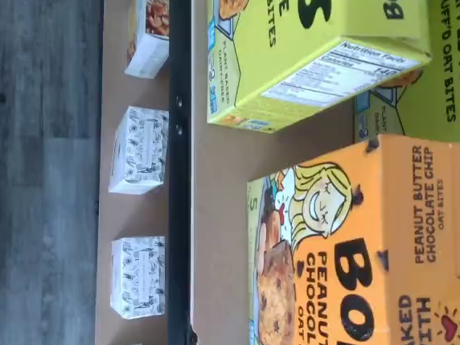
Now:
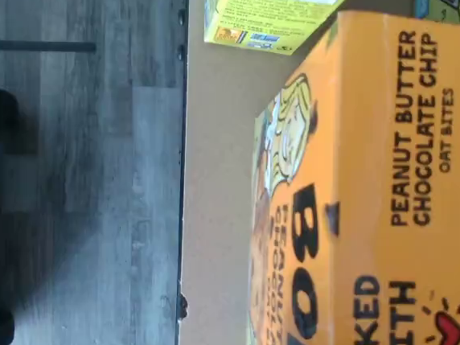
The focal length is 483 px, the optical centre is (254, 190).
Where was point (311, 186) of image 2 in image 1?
[360, 239]
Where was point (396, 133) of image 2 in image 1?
[414, 206]
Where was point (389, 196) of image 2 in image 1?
[413, 245]
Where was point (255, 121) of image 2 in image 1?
[248, 185]
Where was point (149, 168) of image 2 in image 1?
[62, 219]
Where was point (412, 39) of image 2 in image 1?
[419, 150]
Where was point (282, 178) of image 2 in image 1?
[313, 232]
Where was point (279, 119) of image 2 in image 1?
[298, 189]
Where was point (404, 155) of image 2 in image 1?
[420, 219]
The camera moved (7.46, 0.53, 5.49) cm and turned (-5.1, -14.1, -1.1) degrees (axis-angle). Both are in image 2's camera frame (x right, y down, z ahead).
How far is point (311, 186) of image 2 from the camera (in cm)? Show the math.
In image 1: (360, 239)
Lens distortion: small
With the camera's turn undone = (360, 239) rotated by (5.1, 14.1, 1.1) degrees = (493, 201)
Shift in x = 493 - 311 = 182 px
Pixels from centre = 493 - 254 = 239 px
Depth = (focal length × move right - pixels from centre × move ahead) / shift = (483 × 7.46 - 239 × 5.49) / 182 = (3603.18 - 1312.11) / 182 = 2291.07 / 182 = 12.6 cm
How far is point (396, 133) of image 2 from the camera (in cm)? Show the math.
In image 1: (414, 206)
Lens distortion: small
With the camera's turn undone = (414, 206) rotated by (5.1, 14.1, 1.1) degrees = (561, 167)
Shift in x = 561 - 396 = 165 px
Pixels from centre = 561 - 254 = 307 px
Depth = (focal length × move right - pixels from centre × move ahead) / shift = (483 × 7.46 - 307 × 5.49) / 165 = (3603.18 - 1685.43) / 165 = 1917.75 / 165 = 11.6 cm
